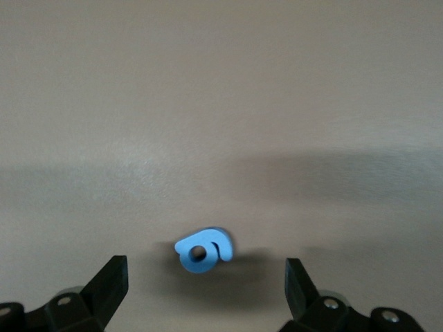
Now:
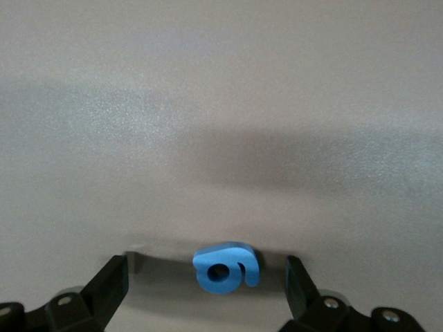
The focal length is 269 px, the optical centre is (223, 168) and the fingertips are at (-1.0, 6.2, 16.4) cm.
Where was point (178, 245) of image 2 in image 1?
[163, 237]
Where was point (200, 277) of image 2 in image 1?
[183, 259]
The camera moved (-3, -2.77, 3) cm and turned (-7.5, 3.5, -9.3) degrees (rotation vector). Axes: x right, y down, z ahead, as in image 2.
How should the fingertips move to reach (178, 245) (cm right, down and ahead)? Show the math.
Match in image 1: (163, 237)
Lens distortion: small
Corrected for the turn = (163, 237) rotated by (7.5, -3.5, 9.3) degrees = (140, 190)
Parallax in y = 190 - 245 = -55 px
Pixels from centre = 190 - 168 = 22 px
Depth = (focal length * move down - pixels from centre * move ahead) / parallax = (269 * (-2.77) - 22 * 3) / (-55) = (-745.13 - 66) / (-55) = -811.13 / (-55) = 14.7 cm
Right of the camera = (x - centre x) * depth / focal length = (178 - 223) * 14.7 / 269 = -2.5 cm
Down from the camera = (y - centre y) * depth / focal length = (245 - 168) * 14.7 / 269 = 4.2 cm
Offset = (right, down, depth) - fingertips = (-2.5, 4.2, 14.7) - (-1.0, 6.2, 16.4) = (-1.5, -2.0, -1.7) cm
If I closed now, would that point be between the fingertips? no
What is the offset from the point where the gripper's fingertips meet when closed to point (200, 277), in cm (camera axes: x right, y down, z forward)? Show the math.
Match in image 1: (183, 259)
Lens distortion: small
Corrected for the turn = (183, 259) rotated by (7.5, -3.5, 9.3) degrees = (157, 214)
Parallax in y = 214 - 277 = -63 px
Pixels from centre = 214 - 168 = 46 px
Depth = (focal length * move down - pixels from centre * move ahead) / parallax = (269 * (-2.77) - 46 * 3) / (-63) = (-745.13 - 138) / (-63) = -883.13 / (-63) = 14.0 cm
Right of the camera = (x - centre x) * depth / focal length = (200 - 223) * 14.0 / 269 = -1.2 cm
Down from the camera = (y - centre y) * depth / focal length = (277 - 168) * 14.0 / 269 = 5.7 cm
Offset = (right, down, depth) - fingertips = (-1.2, 5.7, 14.0) - (-1.0, 6.2, 16.4) = (-0.2, -0.5, -2.4) cm
If I closed now, would that point be between the fingertips? yes
